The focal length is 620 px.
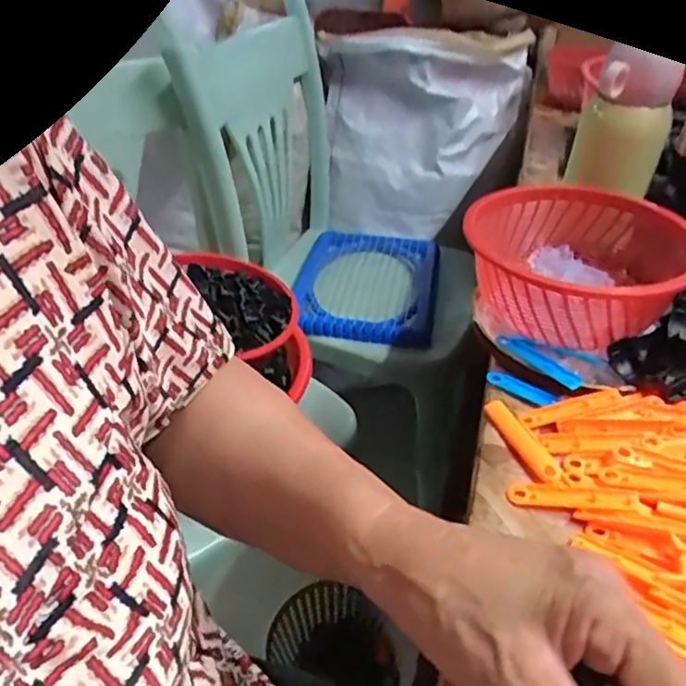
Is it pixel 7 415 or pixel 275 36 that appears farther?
pixel 275 36

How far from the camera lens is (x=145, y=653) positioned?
22.0cm

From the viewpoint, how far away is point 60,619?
196mm

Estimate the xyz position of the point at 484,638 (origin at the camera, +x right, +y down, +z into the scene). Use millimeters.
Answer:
(50, 105, 218)

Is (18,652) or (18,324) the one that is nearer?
(18,652)

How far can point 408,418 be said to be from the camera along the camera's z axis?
1.006 meters

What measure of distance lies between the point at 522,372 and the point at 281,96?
783 mm

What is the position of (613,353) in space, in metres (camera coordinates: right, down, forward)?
(0.206, 0.008, 0.470)

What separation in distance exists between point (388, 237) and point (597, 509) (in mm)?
879

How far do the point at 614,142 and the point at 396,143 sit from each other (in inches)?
27.32

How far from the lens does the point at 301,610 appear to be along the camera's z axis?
1018 mm

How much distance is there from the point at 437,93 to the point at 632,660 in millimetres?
1090

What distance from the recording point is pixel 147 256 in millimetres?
311

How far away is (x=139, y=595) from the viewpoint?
22.2 cm

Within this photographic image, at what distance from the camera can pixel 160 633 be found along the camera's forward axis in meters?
0.227

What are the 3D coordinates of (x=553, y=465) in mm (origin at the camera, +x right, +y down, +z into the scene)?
(138, 80, 404)

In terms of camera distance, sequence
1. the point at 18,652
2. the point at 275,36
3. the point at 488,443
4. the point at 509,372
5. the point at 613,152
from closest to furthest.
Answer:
1. the point at 18,652
2. the point at 488,443
3. the point at 509,372
4. the point at 613,152
5. the point at 275,36

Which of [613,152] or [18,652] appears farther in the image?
[613,152]

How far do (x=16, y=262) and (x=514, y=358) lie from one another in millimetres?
369

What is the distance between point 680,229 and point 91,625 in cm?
50.2

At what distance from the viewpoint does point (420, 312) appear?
1.031m

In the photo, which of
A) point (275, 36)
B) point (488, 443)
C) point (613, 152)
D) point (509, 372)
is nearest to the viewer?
point (488, 443)

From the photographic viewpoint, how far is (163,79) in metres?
0.801
